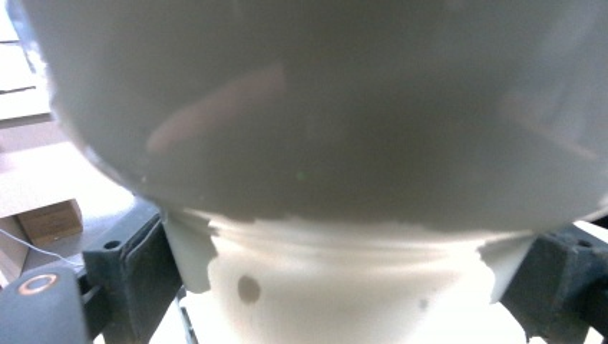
Estimate the camera's range to the surface at x=50, y=151. I need it in centimetres. Reply in plain English.
=> About 117.0cm from the camera.
closer to camera: the surface at x=62, y=215 or the surface at x=539, y=320? Reply in plain English.
=> The surface at x=539, y=320 is closer to the camera.
Say how far the surface at x=43, y=125 is from the surface at x=50, y=151. I need it in centimetres. Reply in plain English.
=> Roughly 10.1cm.
Does the surface at x=149, y=293 appear deeper in the image than the surface at x=7, y=151?
=> No.
Distance of the surface at x=43, y=125 from the lens, in centimetres? Reply in plain English.
=> That's 113.0cm.
